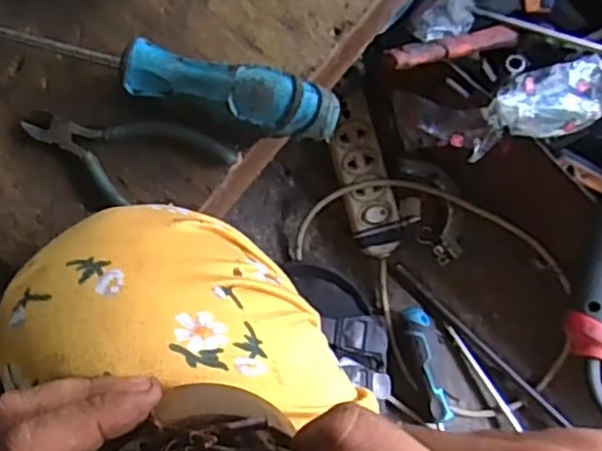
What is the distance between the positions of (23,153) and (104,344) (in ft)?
0.58

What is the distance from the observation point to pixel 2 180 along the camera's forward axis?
33.8 cm

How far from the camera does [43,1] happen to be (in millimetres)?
354

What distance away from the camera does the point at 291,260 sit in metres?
0.66

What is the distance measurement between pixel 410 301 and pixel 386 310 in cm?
3.3

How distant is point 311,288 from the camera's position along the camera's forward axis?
635mm

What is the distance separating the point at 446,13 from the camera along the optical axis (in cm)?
59.2

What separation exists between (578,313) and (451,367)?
0.17 metres

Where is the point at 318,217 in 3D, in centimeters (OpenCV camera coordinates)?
(1.1, -0.5, 68.2)

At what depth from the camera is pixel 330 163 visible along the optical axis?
677 mm

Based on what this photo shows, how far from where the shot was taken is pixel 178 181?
1.139ft

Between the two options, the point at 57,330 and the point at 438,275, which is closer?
the point at 57,330

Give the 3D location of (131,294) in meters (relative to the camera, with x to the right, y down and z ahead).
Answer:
(-0.061, 0.025, 0.217)

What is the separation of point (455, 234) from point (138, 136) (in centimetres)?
40.8

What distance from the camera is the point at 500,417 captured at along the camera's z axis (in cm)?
66.8

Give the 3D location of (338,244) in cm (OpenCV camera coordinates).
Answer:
(3.2, 2.3, 67.7)

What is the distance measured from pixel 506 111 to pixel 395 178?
0.15m

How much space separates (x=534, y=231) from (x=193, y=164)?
40.0cm

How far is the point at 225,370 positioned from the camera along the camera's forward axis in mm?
225

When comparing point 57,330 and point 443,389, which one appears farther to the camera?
point 443,389
